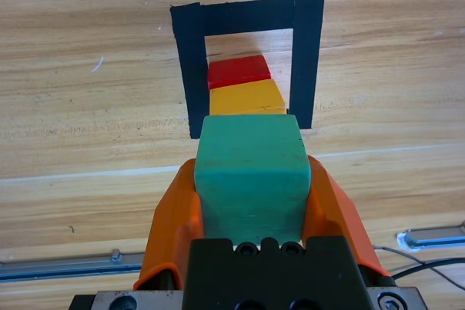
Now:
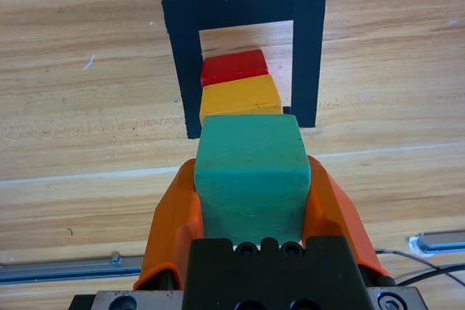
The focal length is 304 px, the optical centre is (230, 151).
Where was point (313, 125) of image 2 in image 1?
[309, 127]
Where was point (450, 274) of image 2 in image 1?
[435, 268]
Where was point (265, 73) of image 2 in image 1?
[268, 77]
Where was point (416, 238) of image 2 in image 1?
[404, 234]
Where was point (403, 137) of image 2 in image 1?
[393, 138]
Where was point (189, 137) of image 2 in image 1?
[191, 137]
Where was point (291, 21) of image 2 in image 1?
[291, 30]
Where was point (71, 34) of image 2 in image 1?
[82, 37]
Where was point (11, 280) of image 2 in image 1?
[11, 278]
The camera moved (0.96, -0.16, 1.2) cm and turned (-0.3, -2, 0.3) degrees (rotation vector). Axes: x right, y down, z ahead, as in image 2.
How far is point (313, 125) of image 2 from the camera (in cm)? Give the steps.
Match in image 1: (309, 127)
Lens distortion: small
Corrected for the turn = (309, 127) rotated by (0.3, 2, -0.3) degrees = (320, 125)
Parallax in x = 320 - 313 = 7 px, too small to triangulate
Estimated depth ≈ 24.2 cm
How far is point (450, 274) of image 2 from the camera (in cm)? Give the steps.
Match in image 1: (435, 268)
Lens distortion: small
Corrected for the turn = (435, 268) rotated by (0.3, 2, -0.3) degrees = (451, 268)
Parallax in y = 268 - 274 = -6 px, too small to triangulate
Estimated depth ≈ 36.3 cm
